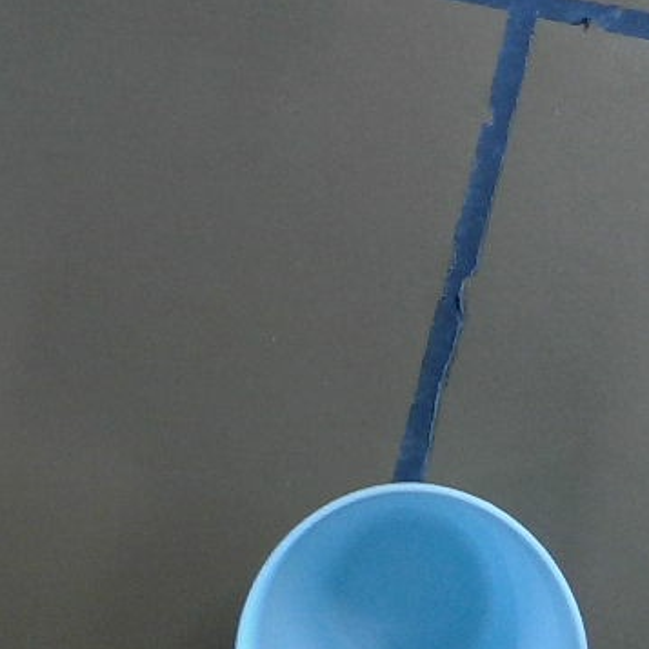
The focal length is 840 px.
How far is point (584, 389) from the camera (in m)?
0.270
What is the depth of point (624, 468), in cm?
26.6
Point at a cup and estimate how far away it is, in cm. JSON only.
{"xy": [406, 579], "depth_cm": 25.3}
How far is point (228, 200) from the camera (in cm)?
28.4
